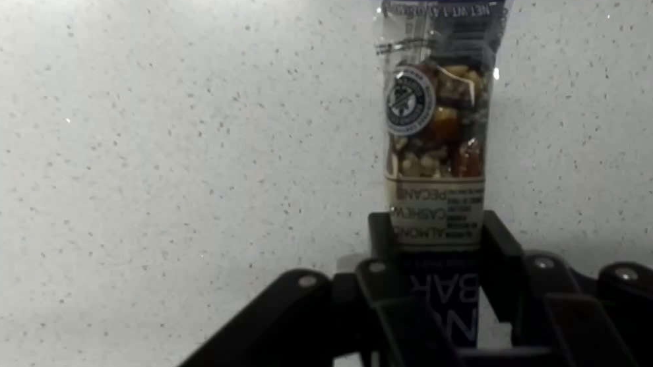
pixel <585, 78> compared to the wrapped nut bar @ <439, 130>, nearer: wrapped nut bar @ <439, 130>
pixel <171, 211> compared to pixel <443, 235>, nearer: pixel <443, 235>
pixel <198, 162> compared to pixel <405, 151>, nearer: pixel <405, 151>
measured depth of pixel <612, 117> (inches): 10.9
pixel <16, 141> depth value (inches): 11.5
